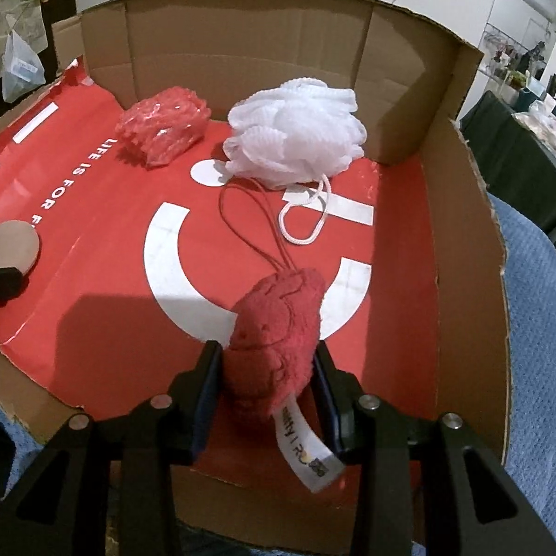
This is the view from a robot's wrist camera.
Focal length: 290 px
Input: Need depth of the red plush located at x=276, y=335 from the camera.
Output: ~0.103 m
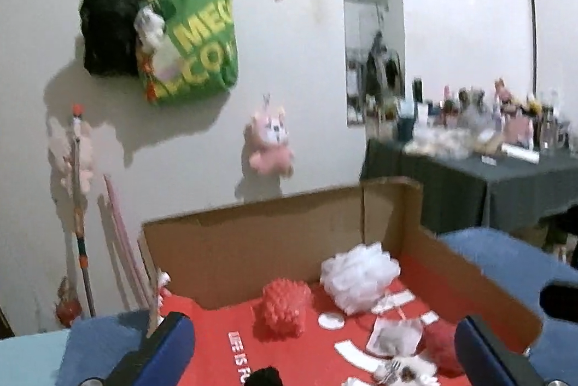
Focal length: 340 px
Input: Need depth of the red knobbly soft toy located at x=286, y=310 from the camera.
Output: ~0.352 m
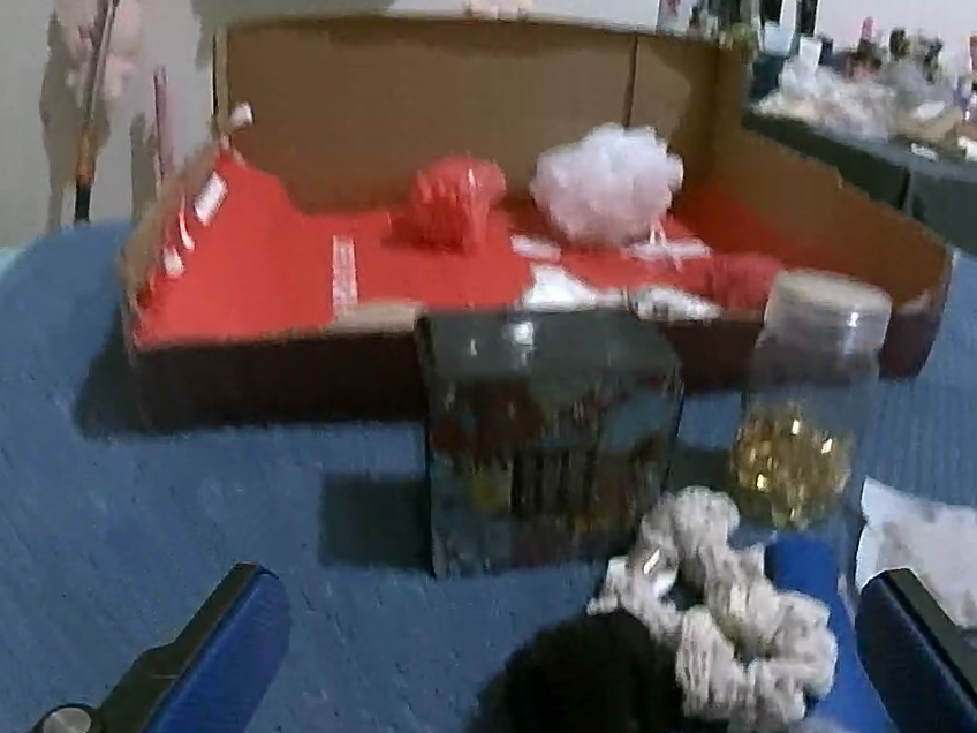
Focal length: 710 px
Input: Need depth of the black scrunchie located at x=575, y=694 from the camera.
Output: ~0.139 m
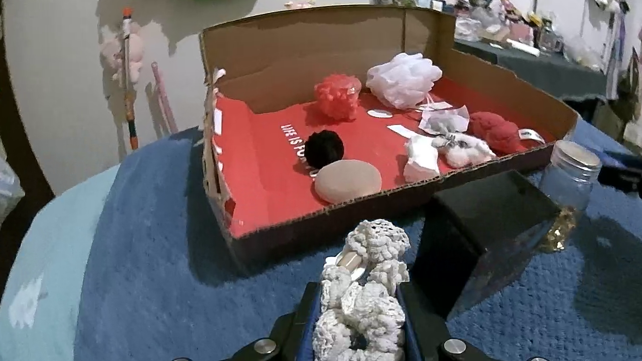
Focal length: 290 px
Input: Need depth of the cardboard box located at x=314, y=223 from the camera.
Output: ~0.166 m
